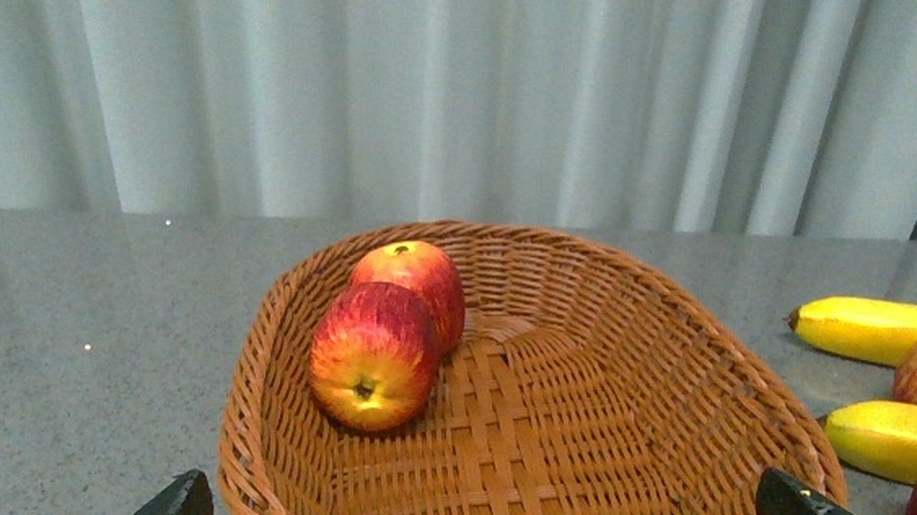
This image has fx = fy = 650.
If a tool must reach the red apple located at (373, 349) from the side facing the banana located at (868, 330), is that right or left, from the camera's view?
Right.
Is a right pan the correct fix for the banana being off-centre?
Yes.
